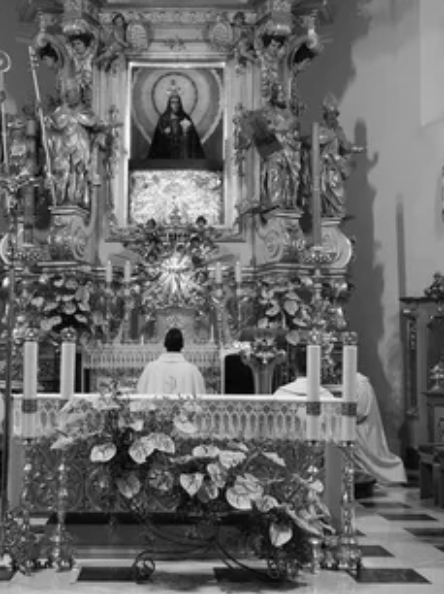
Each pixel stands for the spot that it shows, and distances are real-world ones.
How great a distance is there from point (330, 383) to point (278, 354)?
3.08ft

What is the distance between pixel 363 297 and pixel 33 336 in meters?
5.06

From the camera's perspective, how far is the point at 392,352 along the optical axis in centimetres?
1364

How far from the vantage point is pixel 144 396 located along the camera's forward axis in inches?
252

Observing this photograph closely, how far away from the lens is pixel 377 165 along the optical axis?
46.5 feet

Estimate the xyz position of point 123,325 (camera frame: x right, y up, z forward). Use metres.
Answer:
(-1.28, -0.36, 12.54)

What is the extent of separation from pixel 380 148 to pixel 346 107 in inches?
36.4

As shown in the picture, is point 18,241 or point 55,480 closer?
point 55,480

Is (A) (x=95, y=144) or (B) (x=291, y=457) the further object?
(A) (x=95, y=144)

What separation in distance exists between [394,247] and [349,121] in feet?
6.91

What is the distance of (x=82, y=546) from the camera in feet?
23.0

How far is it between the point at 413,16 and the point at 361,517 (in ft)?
25.4

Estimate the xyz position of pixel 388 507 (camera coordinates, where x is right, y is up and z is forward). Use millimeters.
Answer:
(1628, -2060, 9607)

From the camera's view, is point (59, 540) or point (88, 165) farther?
point (88, 165)

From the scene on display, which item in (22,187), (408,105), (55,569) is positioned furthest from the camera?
(408,105)

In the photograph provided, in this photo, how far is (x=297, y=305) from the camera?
12.3 m

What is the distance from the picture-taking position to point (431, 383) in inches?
492

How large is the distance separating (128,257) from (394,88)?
15.0ft

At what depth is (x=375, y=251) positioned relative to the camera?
1408 cm

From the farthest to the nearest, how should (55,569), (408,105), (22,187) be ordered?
(408,105), (22,187), (55,569)

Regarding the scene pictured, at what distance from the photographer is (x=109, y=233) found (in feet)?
42.1

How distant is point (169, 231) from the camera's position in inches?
498

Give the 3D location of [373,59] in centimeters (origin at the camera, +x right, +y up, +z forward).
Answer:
(220, 347, 1433)
